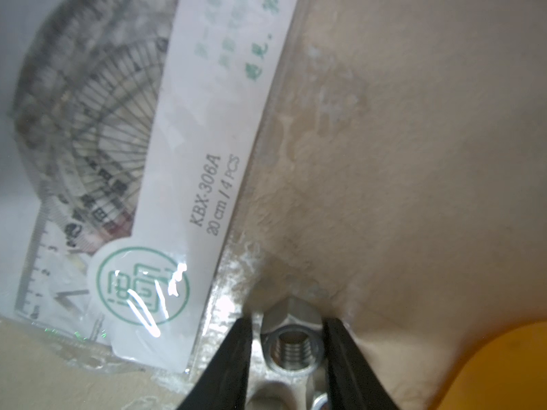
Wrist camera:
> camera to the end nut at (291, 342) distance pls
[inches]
It's about 3.5 inches away.
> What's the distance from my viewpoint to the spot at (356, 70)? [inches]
Maybe 2.9 inches.
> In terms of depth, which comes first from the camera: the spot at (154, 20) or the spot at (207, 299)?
The spot at (154, 20) is closest.
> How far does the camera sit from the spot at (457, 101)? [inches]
Close to 2.9 inches.
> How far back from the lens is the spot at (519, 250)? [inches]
It's about 3.3 inches away.
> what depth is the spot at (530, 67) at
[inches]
I'd estimate 2.7 inches.
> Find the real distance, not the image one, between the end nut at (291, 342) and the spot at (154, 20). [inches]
approx 4.3 inches
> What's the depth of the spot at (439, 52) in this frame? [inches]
2.8 inches or so.
